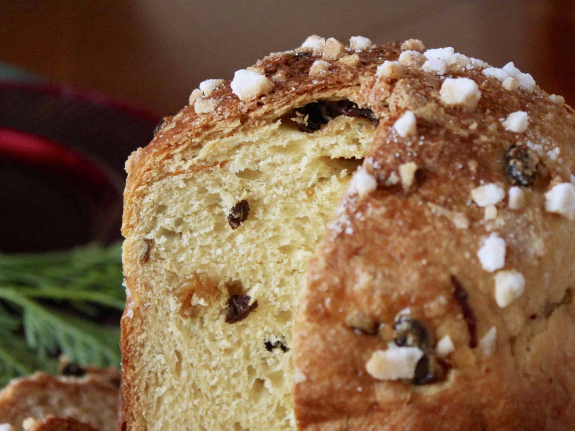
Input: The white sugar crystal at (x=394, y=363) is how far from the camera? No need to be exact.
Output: 22 cm
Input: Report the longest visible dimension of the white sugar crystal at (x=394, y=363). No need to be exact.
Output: 1 cm
